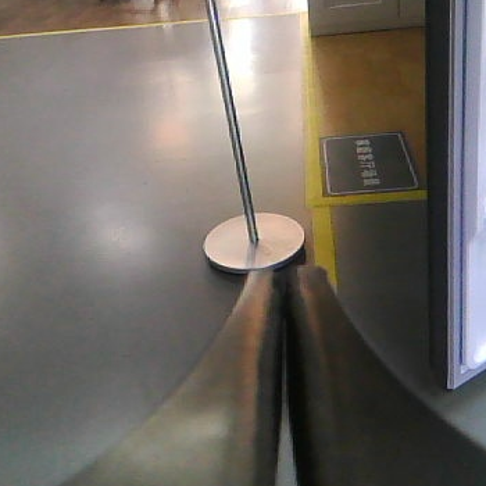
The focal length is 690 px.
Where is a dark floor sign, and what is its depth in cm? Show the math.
Position in the image: (363, 163)
Endpoints: (324, 166), (410, 160)
Size in pixels = √((410 - 324)² + (166 - 160)²) = 86 px
Physical size ≈ 27.9 cm
Distance = focal length · physical size / size in pixels = 690 · 27.9 / 86 = 223.8 cm
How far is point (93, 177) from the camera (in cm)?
238.2
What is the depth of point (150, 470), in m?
0.063
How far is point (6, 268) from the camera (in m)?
1.897
